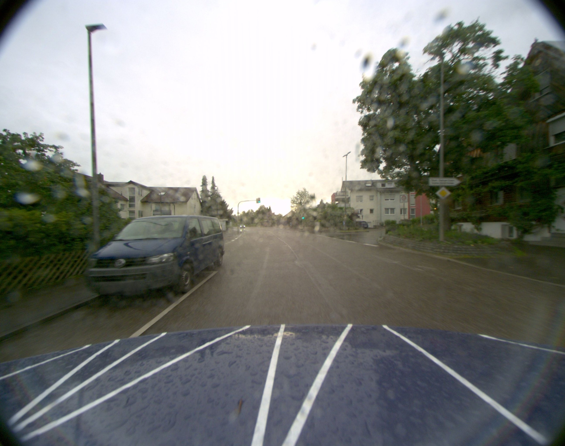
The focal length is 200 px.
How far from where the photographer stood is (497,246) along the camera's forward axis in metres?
7.60

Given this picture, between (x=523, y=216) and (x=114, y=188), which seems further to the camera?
(x=114, y=188)

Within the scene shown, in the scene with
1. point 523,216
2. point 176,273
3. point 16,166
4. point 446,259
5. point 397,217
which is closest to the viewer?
point 176,273

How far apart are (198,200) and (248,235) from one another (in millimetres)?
22572

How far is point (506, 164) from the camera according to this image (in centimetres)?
1149

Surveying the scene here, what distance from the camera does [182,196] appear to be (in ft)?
127

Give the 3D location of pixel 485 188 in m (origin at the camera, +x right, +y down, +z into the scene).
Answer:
(11.86, -2.17, 11.63)

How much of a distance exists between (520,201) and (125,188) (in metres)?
47.4

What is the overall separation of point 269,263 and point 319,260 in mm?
2151

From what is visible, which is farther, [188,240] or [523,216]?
[523,216]

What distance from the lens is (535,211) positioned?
31.9 feet

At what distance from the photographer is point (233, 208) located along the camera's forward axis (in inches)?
1949

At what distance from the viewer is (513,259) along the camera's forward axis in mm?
6991

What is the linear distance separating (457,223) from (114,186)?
47.3 meters

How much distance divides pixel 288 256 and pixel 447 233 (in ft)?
24.5

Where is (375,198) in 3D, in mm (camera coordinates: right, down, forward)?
(19241, -5628, 41618)

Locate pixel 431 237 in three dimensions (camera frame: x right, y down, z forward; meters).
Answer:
(7.52, 0.65, 10.09)

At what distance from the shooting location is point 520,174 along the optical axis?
1034cm

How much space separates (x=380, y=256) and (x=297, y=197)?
4527 cm

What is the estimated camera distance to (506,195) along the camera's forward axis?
37.8 feet

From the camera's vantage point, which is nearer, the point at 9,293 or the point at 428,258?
the point at 9,293

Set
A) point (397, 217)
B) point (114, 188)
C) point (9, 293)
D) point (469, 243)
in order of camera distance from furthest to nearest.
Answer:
point (397, 217) → point (114, 188) → point (469, 243) → point (9, 293)

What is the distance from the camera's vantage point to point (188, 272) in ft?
16.4
